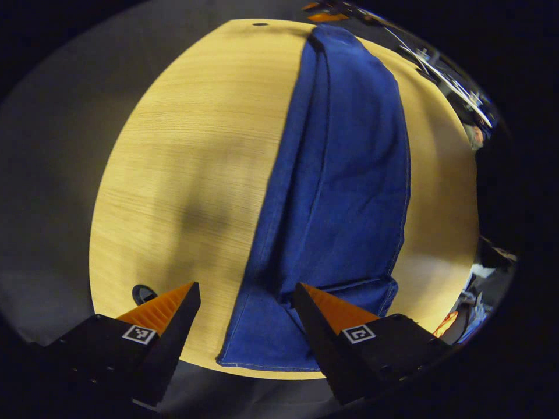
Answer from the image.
Can you tell me whether the point at (100, 284) or the point at (171, 313) is closer to the camera? Answer in JSON.
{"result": "point at (171, 313)"}

how far is it the point at (92, 255) to the point at (100, 284)
[millimetres] Answer in JSON.
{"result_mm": 55}

Distance, the point at (171, 313) to the point at (320, 323), in millimetres? Answer in JSON.
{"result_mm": 88}

Between the point at (164, 290) and the point at (315, 313), what's the distance, in millimetres? Answer in JSON.
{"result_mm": 178}

At what distance from the camera does the point at (315, 313) appear, in millimetres? Answer in JSON.
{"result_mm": 99}

